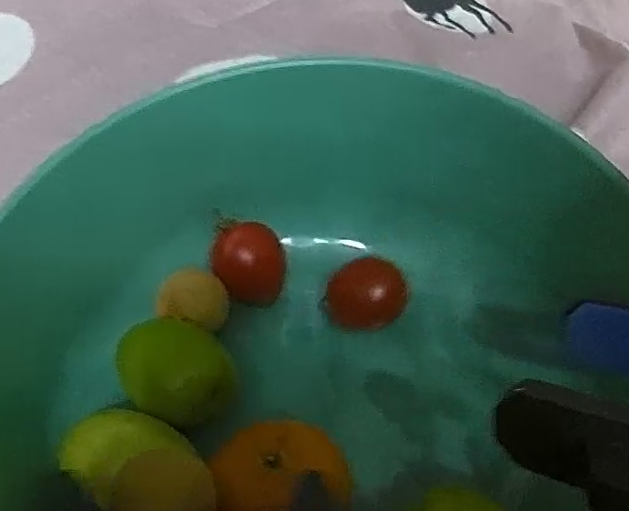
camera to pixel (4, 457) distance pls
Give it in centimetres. 13 centimeters.
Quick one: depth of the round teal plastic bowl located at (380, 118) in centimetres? 19 centimeters.
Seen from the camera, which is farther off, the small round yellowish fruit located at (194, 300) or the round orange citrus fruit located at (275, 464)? The small round yellowish fruit.
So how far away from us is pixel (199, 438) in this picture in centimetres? 17 centimeters.
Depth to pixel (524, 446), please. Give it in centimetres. 10 centimeters.
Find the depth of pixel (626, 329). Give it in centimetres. 11 centimeters.
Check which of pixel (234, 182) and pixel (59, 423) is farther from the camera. Pixel (234, 182).
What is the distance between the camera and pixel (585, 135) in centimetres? 28 centimeters.
